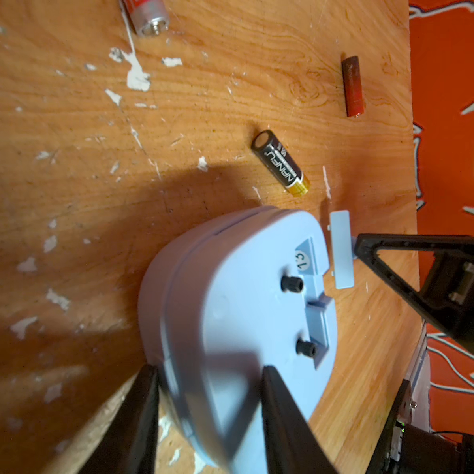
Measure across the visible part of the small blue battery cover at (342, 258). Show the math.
Physical size: about 6.3 cm
Edge pixels: (338, 210), (345, 288)
Apparent size = sqrt((345 - 338)^2 + (288 - 210)^2) = 78 px
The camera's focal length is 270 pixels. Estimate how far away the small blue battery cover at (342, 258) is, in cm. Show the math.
Distance = focal length * physical size / apparent size = 270 * 6.3 / 78 = 21.8 cm
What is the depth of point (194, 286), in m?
0.083
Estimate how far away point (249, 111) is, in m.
0.154
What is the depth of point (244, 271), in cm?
9.0
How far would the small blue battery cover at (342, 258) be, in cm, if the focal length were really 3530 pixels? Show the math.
Distance = focal length * physical size / apparent size = 3530 * 6.3 / 78 = 285.1 cm
